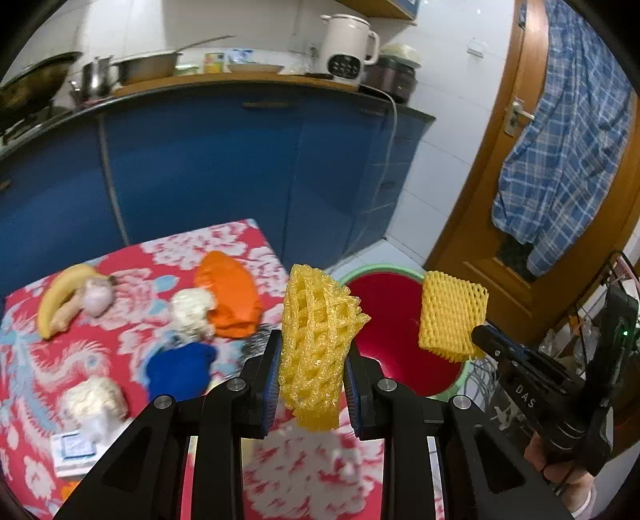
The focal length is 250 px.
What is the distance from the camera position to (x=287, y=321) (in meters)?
0.107

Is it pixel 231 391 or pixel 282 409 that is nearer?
pixel 231 391

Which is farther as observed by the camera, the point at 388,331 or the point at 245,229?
the point at 388,331

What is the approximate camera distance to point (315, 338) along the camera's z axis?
0.317ft

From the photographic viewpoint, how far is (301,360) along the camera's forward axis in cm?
9.1

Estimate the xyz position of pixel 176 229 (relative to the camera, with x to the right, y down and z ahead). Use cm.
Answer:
(-32.0, -10.3, 50.3)

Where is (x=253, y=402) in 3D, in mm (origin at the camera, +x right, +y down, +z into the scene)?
(-19, 41, 69)

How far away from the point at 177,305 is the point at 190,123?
0.368 meters

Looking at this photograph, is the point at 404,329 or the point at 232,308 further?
the point at 404,329

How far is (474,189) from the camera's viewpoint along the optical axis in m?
0.888

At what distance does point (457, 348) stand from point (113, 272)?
459 millimetres

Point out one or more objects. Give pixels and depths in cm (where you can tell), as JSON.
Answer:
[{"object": "crumpled yellow foam fruit net", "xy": [316, 340]}, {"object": "small box", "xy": [74, 448]}, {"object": "red floral tablecloth", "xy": [256, 472], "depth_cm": 16.5}, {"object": "banana", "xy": [60, 287]}, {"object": "blue cloth", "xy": [180, 368], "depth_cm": 19.8}, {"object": "orange bag", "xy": [230, 295], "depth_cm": 26.5}]

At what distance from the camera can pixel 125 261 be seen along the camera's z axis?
31.0 cm

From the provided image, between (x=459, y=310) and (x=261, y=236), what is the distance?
321mm

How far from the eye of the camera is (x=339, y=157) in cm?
72.9

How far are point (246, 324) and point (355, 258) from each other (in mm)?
1068

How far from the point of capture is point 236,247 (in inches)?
14.89

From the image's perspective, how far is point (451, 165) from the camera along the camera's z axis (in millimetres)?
974
